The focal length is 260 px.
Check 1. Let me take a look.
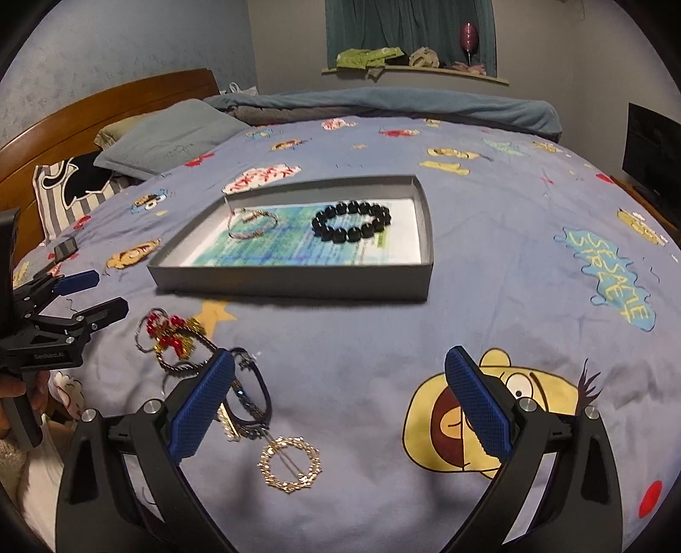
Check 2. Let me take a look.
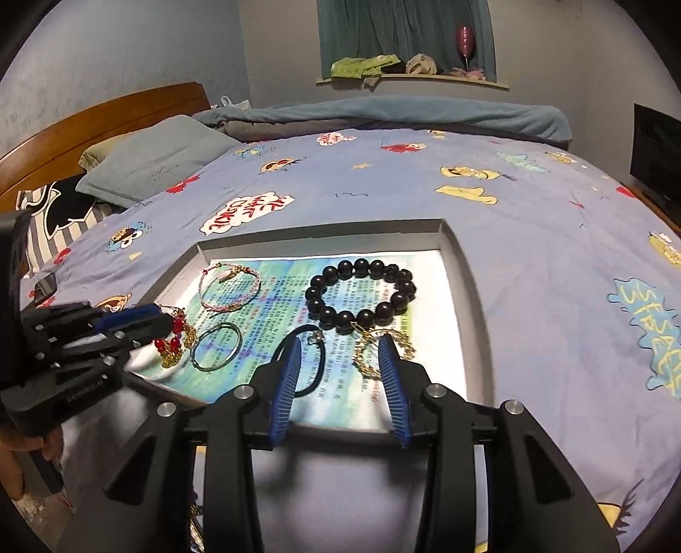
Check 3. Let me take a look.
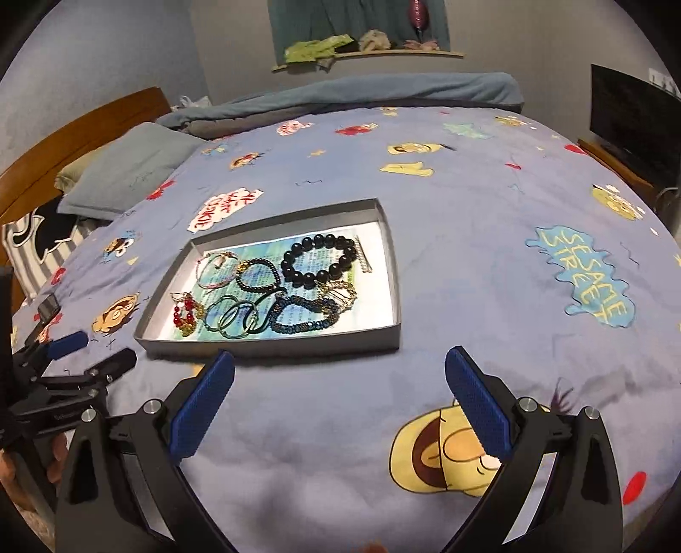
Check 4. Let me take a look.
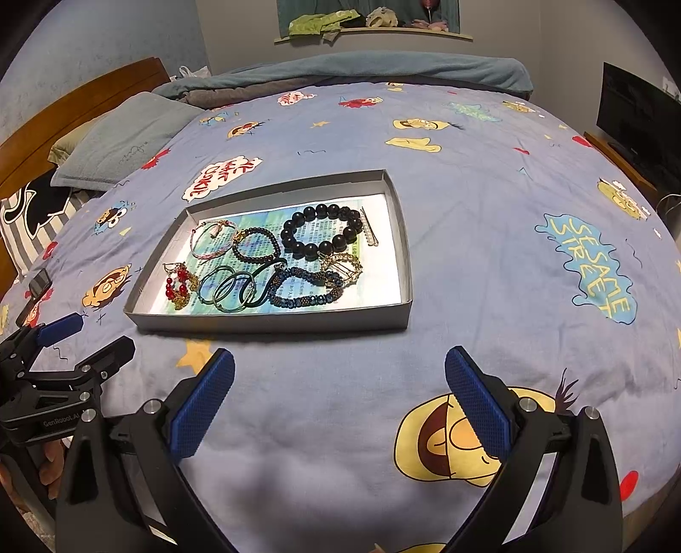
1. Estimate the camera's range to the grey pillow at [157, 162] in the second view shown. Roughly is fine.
Depth: 71 centimeters.
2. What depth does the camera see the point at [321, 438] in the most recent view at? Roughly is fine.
Close to 16 centimeters.
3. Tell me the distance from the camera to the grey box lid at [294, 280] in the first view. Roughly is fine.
It's roughly 20 centimeters from the lens.
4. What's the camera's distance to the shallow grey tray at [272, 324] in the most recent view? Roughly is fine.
Approximately 19 centimeters.
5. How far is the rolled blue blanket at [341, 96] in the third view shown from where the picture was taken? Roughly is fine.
It's roughly 96 centimeters from the lens.
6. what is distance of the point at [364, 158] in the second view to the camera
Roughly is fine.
Its depth is about 60 centimeters.
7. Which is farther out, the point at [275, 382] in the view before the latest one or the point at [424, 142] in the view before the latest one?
The point at [424, 142] in the view before the latest one, I'd say.
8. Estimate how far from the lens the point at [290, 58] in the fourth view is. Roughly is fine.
Roughly 158 centimeters from the viewpoint.
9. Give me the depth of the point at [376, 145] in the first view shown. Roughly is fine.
The depth is 61 centimeters.
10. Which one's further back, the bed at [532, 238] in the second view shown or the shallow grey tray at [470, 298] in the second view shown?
I think the bed.
